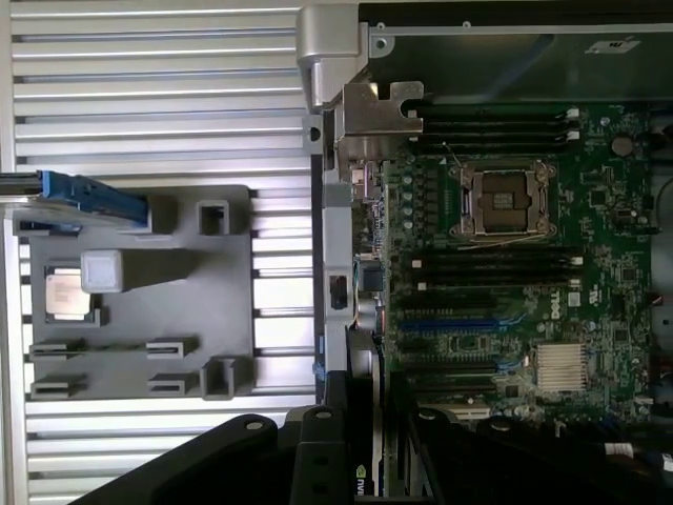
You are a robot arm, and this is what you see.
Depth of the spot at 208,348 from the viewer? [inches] Depth: 16.2 in.
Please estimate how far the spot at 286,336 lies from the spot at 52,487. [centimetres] Best guess: 28.7 cm.
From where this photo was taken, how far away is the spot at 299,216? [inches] Around 16.2 in.
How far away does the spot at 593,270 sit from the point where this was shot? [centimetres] Somewhere near 39.3 cm.
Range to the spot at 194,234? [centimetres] That's 40.7 cm.
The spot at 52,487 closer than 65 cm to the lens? yes
